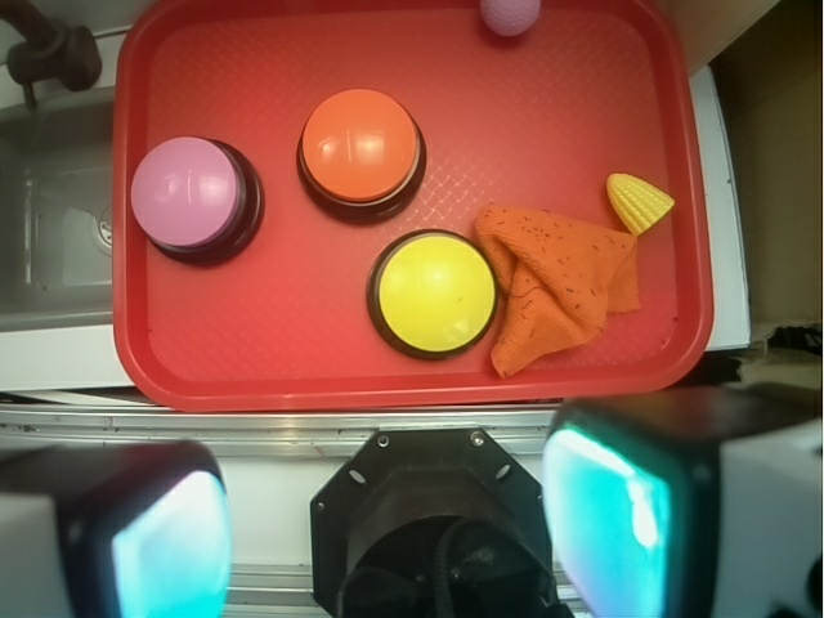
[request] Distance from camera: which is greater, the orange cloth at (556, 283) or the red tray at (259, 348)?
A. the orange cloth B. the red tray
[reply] B
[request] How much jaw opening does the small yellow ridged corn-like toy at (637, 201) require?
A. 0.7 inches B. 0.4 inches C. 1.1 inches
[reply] C
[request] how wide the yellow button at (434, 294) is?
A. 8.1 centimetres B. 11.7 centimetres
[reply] A
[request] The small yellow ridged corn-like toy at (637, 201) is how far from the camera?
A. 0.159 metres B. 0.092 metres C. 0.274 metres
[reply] C
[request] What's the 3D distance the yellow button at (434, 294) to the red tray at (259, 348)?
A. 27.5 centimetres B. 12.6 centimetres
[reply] B
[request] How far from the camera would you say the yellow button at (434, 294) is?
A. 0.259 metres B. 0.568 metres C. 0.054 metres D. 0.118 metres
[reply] A
